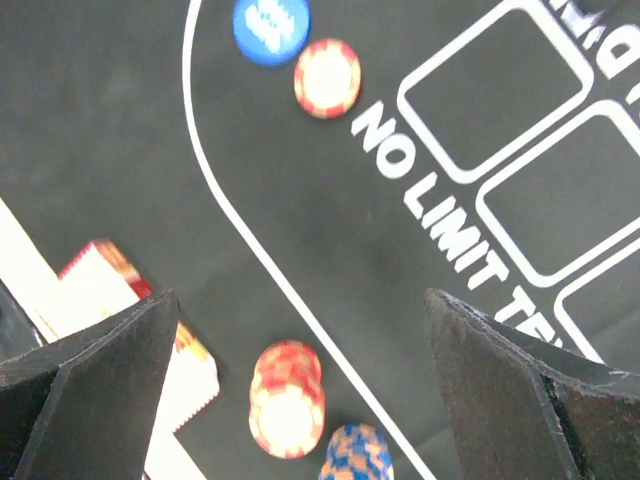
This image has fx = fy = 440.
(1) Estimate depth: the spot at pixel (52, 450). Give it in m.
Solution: 0.071
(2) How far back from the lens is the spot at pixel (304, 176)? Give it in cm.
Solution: 27.6
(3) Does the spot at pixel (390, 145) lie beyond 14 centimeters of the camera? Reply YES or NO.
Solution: YES
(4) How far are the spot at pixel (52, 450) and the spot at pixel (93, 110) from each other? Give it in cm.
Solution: 27.2
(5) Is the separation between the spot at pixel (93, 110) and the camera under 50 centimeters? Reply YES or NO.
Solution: YES
